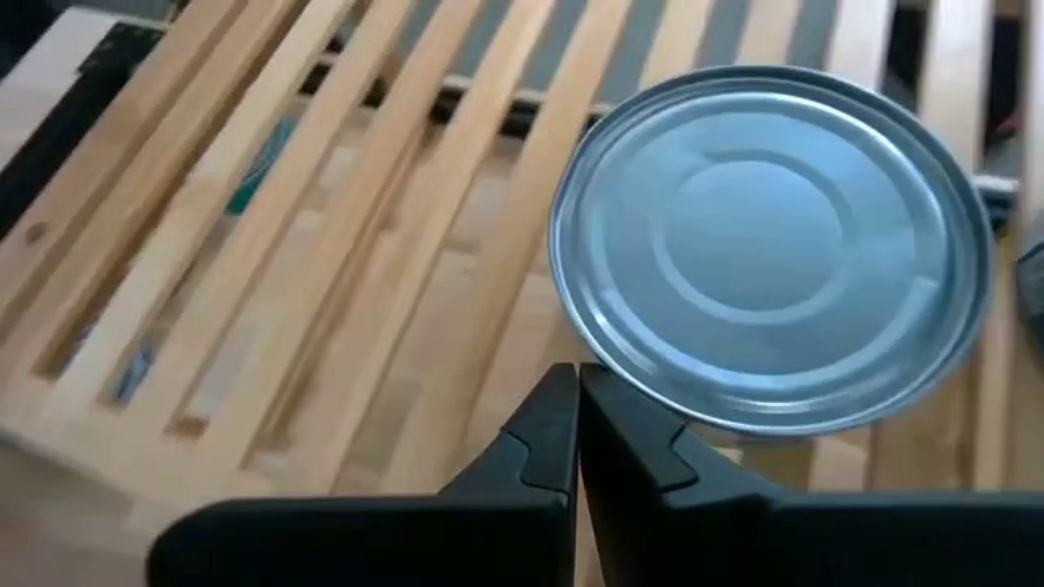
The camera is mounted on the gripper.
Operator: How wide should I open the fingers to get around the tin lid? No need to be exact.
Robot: I'd say 8cm.
